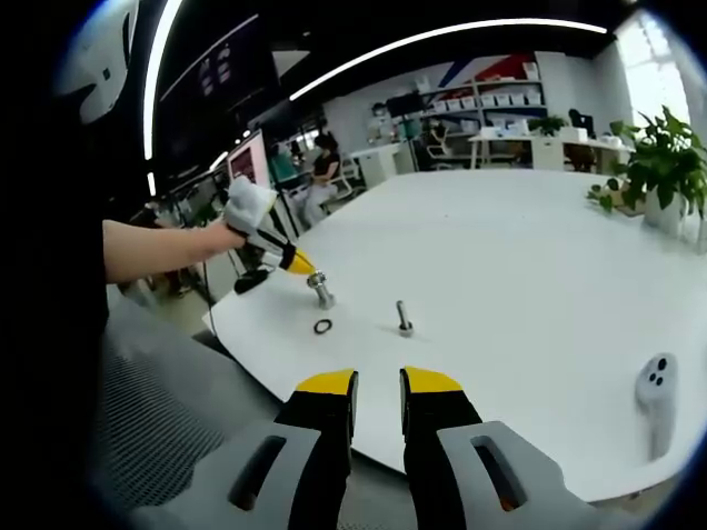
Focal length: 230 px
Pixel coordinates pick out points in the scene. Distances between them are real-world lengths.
Measured point to point, the spot at pixel <288, 395> and the spot at pixel <397, 133> are 524.7 cm apart.
The spot at pixel <288, 395> is at a depth of 28.9 cm.
The photo places the spot at pixel <446, 299> at a depth of 35.6 cm.
The distance from the spot at pixel <514, 129> to the spot at pixel <193, 289> is 508.0 cm.
The direct distance between the spot at pixel <435, 306> and the spot at pixel <445, 180> works out to 78.8 cm.
Looking at the spot at pixel <193, 289> and the spot at pixel <435, 306>, the camera sits closer to the spot at pixel <435, 306>.
